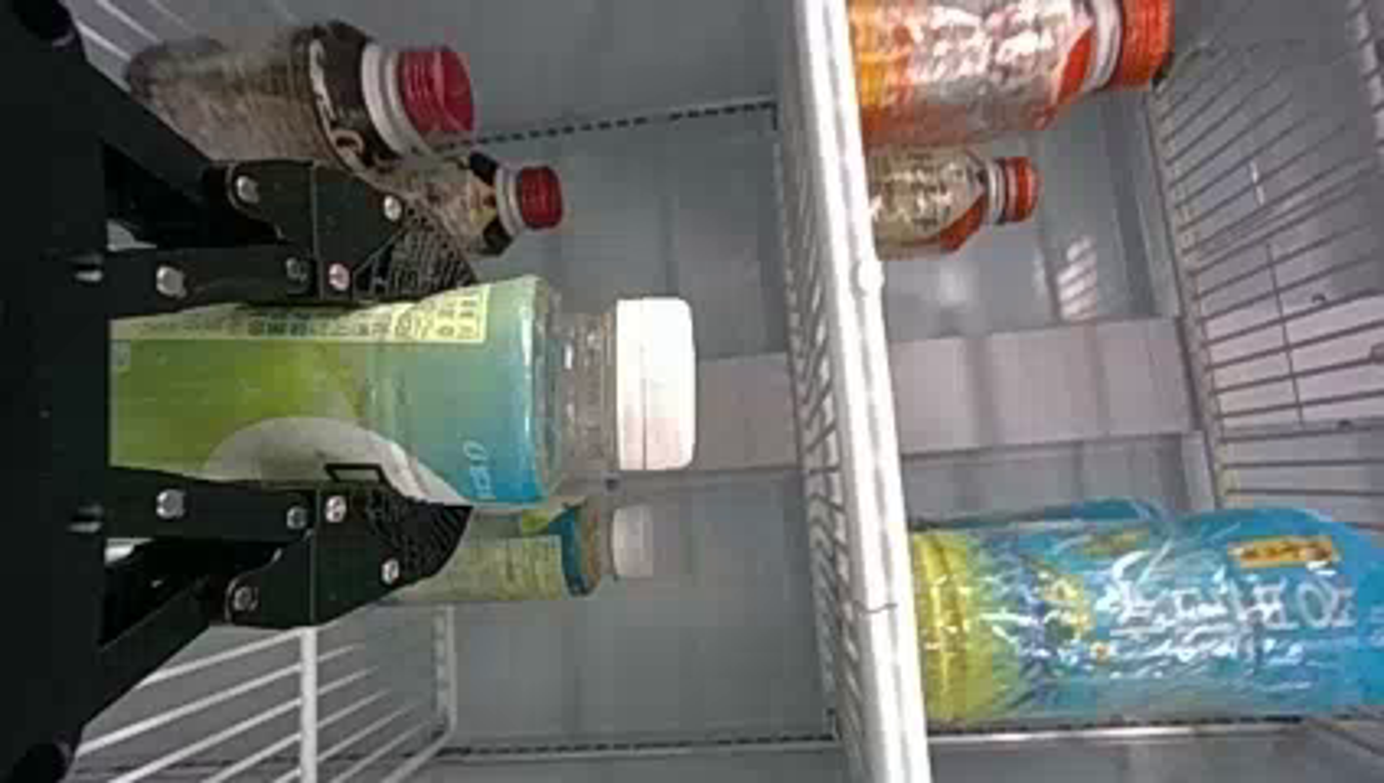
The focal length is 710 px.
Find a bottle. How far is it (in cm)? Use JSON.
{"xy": [497, 399], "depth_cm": 14.8}
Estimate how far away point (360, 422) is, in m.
0.147
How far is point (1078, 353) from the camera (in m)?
0.509
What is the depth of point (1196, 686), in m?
0.221
